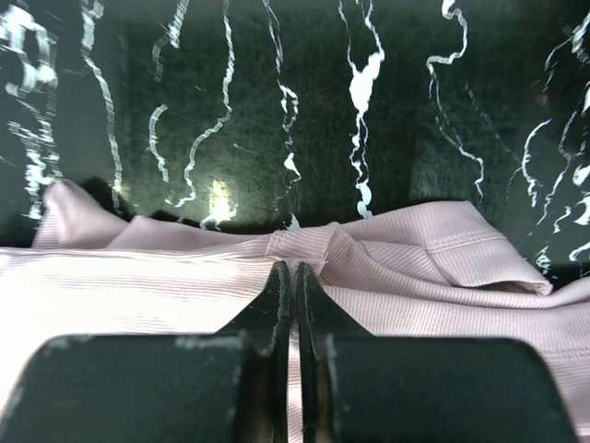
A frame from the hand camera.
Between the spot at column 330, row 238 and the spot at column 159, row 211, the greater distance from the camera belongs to the spot at column 159, row 211.
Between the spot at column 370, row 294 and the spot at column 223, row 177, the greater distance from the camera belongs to the spot at column 223, row 177.
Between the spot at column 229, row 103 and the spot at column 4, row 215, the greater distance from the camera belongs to the spot at column 4, row 215.
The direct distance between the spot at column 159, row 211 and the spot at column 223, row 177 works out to 4 cm.
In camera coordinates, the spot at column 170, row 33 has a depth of 18 cm.
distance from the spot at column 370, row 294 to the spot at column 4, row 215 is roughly 22 cm
